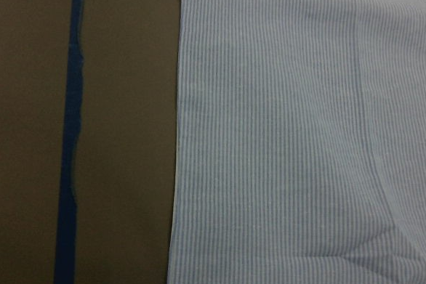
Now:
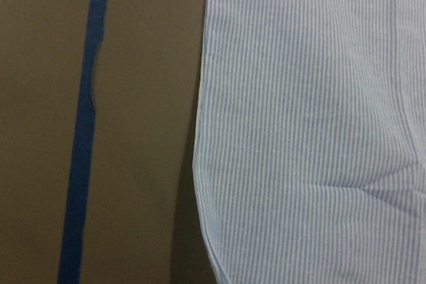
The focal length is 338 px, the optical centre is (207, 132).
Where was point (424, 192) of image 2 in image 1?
[404, 256]
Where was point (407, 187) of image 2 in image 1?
[386, 253]
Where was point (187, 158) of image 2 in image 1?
[168, 244]
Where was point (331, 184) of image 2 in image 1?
[312, 255]
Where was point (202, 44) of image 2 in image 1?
[176, 126]
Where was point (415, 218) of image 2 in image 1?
[397, 283]
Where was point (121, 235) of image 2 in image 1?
out of view
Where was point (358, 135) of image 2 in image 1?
[333, 204]
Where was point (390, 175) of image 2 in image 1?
[369, 241]
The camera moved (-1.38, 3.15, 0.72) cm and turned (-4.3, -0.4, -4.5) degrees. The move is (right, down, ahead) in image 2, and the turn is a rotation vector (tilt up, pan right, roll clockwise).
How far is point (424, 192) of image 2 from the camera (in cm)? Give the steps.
Match in image 1: (404, 256)
Lens distortion: small
Without the rotation = (404, 256) rotated by (4.3, 0.4, 4.5) degrees = (393, 243)
Parallax in y = 243 - 192 = 51 px
Pixels from centre = 243 - 132 = 111 px
Depth = (focal length * move down - pixels from centre * move ahead) / parallax = (338 * 3.15 - 111 * 0.72) / 51 = (1064.7 - 79.92) / 51 = 984.78 / 51 = 19.3 cm
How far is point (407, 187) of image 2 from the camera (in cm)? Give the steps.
Match in image 1: (386, 253)
Lens distortion: small
Without the rotation = (386, 253) rotated by (4.3, 0.4, 4.5) degrees = (376, 239)
Parallax in y = 239 - 187 = 52 px
Pixels from centre = 239 - 132 = 107 px
Depth = (focal length * move down - pixels from centre * move ahead) / parallax = (338 * 3.15 - 107 * 0.72) / 52 = (1064.7 - 77.04) / 52 = 987.66 / 52 = 19.0 cm
